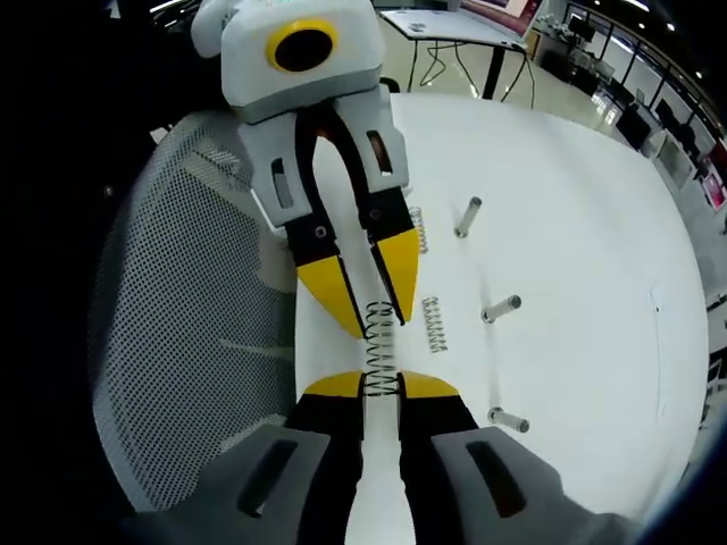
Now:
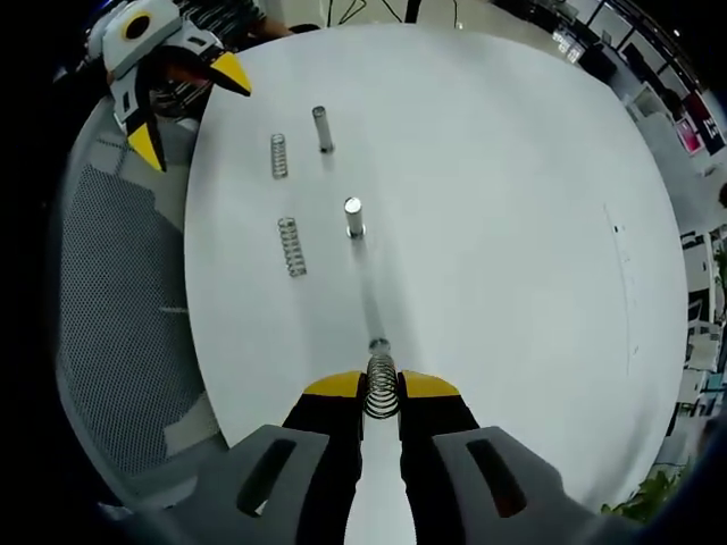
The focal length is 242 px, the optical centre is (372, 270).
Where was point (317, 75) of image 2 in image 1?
[439, 148]
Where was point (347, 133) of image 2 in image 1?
[477, 220]
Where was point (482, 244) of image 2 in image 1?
[572, 331]
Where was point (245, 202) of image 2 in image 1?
hidden
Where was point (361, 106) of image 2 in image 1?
[485, 193]
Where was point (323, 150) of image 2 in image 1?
[458, 233]
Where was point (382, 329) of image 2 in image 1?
[501, 401]
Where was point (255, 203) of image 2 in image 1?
hidden
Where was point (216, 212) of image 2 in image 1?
hidden
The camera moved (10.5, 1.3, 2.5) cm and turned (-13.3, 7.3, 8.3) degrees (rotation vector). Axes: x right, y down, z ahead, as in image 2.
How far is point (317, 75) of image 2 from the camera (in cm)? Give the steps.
In image 1: (439, 148)
Lens distortion: too large to triangulate
Depth by eye ≈ 24.5 cm
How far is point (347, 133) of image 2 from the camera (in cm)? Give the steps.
In image 1: (477, 220)
Lens distortion: too large to triangulate
Depth by eye ≈ 22.7 cm
